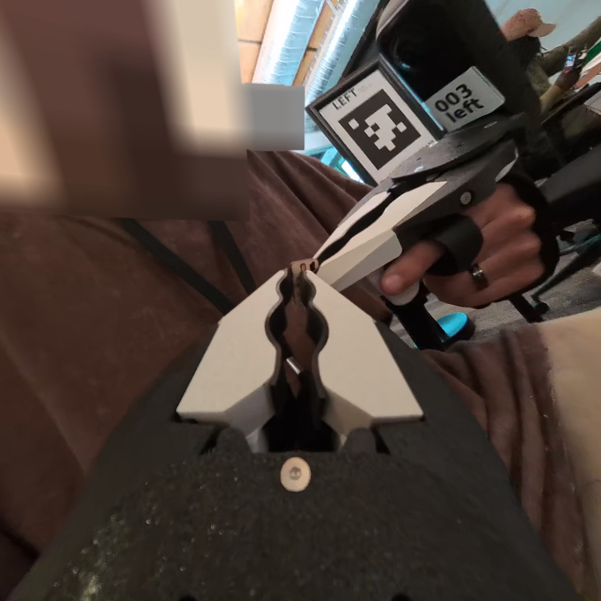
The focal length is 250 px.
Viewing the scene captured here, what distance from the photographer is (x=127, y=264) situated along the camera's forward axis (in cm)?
22.1

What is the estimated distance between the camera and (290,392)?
0.216m

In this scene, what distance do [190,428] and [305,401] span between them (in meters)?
0.150

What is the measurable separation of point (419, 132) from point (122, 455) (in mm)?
794

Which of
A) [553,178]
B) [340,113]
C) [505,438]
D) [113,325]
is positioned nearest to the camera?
[505,438]

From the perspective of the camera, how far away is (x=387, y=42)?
0.145 m

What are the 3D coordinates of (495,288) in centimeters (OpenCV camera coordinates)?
(13.4, -0.8, 17.2)

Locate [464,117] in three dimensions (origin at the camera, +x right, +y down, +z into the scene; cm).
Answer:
(10.7, -11.9, 16.5)

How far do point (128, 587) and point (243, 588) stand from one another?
17mm

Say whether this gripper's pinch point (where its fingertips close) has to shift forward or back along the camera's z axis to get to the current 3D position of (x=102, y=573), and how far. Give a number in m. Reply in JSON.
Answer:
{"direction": "back", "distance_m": 0.114}

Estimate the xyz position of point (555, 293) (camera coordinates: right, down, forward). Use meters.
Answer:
(1.264, -0.033, 1.251)

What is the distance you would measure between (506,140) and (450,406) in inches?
5.66

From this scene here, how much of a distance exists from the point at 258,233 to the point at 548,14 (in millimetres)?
5422

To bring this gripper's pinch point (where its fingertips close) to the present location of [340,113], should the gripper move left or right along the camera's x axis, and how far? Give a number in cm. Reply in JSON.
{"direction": "right", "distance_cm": 9.5}

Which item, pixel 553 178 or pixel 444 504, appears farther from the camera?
pixel 553 178

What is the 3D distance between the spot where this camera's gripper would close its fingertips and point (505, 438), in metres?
0.181

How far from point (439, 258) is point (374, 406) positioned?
0.111 metres

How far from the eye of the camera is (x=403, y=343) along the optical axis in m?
0.086

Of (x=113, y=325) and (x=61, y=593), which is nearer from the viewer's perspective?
(x=61, y=593)

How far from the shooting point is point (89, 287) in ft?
0.667

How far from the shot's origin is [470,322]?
1528mm

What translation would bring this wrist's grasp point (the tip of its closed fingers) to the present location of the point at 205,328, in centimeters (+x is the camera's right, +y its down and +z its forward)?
(-8.5, 4.1, 7.7)

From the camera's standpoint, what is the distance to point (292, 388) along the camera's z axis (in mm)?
223

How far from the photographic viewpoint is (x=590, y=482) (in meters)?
0.131

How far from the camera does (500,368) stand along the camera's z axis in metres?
0.242

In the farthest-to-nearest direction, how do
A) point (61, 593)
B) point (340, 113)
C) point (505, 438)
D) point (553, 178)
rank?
point (553, 178)
point (340, 113)
point (505, 438)
point (61, 593)

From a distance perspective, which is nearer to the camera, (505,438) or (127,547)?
(127,547)
